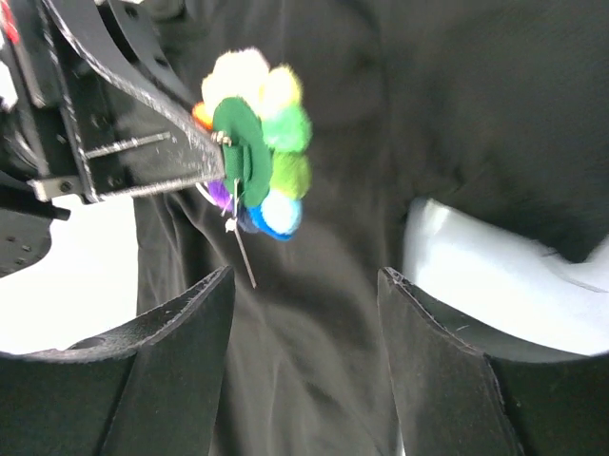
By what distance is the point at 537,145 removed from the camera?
122 mm

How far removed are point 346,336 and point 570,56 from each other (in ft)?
0.483

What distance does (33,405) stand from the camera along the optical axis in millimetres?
44

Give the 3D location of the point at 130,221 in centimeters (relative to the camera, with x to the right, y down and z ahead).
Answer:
(-24.4, -1.1, 50.7)

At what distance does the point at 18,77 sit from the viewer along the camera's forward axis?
0.165m

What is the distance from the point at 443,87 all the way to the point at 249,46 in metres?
0.163

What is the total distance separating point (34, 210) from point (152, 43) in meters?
0.136

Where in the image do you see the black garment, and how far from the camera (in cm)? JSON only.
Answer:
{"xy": [428, 95], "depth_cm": 15.3}

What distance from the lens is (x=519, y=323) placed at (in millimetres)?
131

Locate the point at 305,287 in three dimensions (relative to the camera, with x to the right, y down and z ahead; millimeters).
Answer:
(-2, 33, 217)

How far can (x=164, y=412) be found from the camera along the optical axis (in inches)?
2.91

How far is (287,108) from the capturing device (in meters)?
0.128

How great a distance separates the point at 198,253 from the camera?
321 millimetres

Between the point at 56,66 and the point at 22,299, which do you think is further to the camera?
the point at 22,299

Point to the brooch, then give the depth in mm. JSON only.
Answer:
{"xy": [262, 142], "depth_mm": 138}

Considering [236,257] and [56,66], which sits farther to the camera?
[236,257]

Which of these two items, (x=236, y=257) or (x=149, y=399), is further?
(x=236, y=257)

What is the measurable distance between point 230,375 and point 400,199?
0.212 metres

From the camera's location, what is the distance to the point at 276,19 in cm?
23.0
